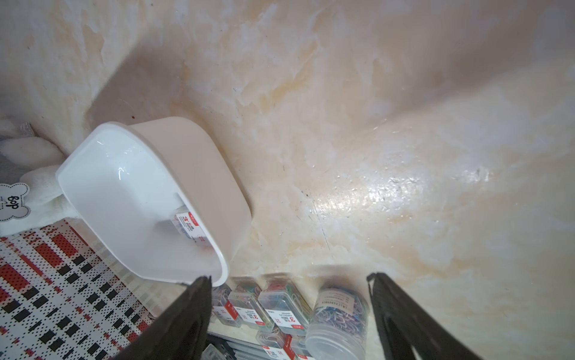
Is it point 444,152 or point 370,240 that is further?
point 370,240

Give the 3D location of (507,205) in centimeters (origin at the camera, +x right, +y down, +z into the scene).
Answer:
(14.2, 1.7, 13.1)

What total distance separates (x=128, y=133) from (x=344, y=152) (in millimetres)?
163

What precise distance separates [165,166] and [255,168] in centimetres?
7.8

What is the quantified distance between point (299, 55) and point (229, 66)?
0.06 meters

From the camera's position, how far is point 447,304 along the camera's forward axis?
0.18m

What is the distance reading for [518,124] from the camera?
11.2cm

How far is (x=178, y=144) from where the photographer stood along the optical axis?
0.17 metres

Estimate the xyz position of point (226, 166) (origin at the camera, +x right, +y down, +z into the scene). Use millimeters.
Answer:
(-63, -10, 207)

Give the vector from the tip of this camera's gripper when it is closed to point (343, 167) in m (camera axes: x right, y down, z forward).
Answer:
(0.044, -0.058, 0.069)

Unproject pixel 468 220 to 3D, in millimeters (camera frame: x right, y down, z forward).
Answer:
(129, 29, 144)

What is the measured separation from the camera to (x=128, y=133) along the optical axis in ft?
0.49

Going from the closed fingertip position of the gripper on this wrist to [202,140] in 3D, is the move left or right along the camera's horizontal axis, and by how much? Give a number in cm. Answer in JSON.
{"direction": "left", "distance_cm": 8.2}

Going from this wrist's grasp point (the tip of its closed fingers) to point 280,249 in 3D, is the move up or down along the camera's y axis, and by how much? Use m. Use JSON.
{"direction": "down", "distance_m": 0.029}

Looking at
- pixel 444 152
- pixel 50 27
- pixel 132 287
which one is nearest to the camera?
pixel 444 152

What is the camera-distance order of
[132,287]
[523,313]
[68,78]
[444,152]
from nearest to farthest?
[444,152]
[523,313]
[68,78]
[132,287]

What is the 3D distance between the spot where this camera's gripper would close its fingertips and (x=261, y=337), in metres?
0.32

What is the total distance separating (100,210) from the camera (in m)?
0.28

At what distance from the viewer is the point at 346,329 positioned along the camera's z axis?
199mm

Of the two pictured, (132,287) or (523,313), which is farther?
(132,287)

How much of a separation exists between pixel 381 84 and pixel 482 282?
0.17m

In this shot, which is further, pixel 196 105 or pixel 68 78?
pixel 68 78

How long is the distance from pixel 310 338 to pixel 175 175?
197 millimetres

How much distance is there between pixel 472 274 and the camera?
0.16 metres

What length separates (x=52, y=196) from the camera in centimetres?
33.6

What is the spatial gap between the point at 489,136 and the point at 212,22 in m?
0.20

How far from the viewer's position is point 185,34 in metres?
0.17
